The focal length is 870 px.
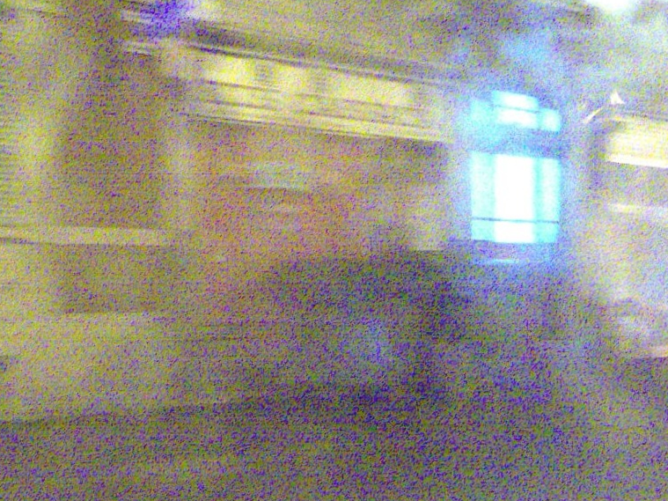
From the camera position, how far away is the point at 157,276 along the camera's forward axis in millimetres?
8287

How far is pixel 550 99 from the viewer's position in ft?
40.6

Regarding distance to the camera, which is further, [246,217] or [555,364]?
[555,364]

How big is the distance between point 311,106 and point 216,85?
121 cm

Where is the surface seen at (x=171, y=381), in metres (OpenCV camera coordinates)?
(-1.58, 1.22, 8.24)

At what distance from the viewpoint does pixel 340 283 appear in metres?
8.28

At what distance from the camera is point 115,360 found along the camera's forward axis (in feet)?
25.9

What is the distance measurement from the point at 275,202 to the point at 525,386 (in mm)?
3442

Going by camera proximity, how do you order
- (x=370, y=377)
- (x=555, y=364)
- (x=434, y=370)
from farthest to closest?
(x=555, y=364) → (x=434, y=370) → (x=370, y=377)

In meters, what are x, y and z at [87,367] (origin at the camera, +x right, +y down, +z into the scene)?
(-2.25, 1.03, 7.69)

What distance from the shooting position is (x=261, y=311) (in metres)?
9.13

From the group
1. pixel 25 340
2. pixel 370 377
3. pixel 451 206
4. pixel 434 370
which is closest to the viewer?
pixel 25 340

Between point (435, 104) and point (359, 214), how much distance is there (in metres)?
1.70

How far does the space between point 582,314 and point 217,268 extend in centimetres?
567

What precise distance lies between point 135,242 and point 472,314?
364cm

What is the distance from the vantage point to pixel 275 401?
878 centimetres

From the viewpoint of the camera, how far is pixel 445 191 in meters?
10.8

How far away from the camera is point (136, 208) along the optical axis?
817cm

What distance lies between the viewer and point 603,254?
41.4 ft

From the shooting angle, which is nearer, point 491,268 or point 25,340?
point 25,340

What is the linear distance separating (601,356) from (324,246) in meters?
4.69

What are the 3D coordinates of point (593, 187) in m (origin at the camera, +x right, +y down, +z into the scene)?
(3.43, -0.82, 12.39)

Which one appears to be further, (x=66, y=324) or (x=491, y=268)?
(x=491, y=268)
